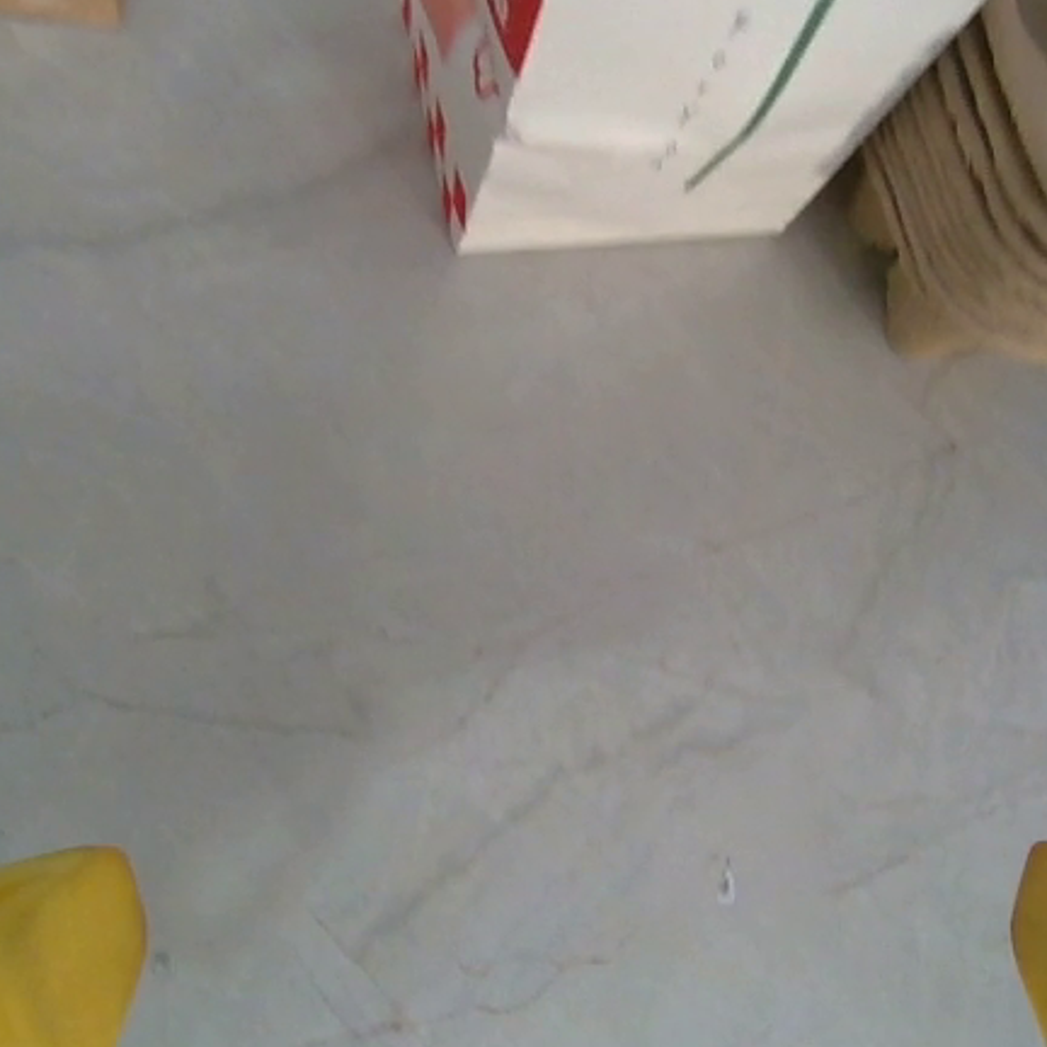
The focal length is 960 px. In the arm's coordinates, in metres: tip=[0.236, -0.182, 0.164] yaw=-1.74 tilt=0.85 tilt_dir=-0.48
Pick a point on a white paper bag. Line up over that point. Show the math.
White paper bag: pixel (616, 95)
Where the gripper would land: (370, 883)
Error right in the picture: about 0.035 m
Error up in the picture: about 0.172 m
Picture right, in the arm's axes = (cos(yaw), sin(yaw)) = (cos(-1.74), sin(-1.74)) = (-0.168, -0.986)
Picture up, in the arm's axes = (-sin(yaw), cos(yaw)) = (0.986, -0.168)
Move = error right * picture right + error up * picture up = 0.035 * (-0.168, -0.986) + 0.172 * (0.986, -0.168) = (0.164, -0.063) m
Target = tip + move = (0.236, -0.182) + (0.164, -0.063) = (0.400, -0.245) m
Length of the move = sqrt(0.164^2 + (-0.063)^2) = 0.176 m
Already lined up (within 0.02 m)? 0.176 >= 0.02, so no
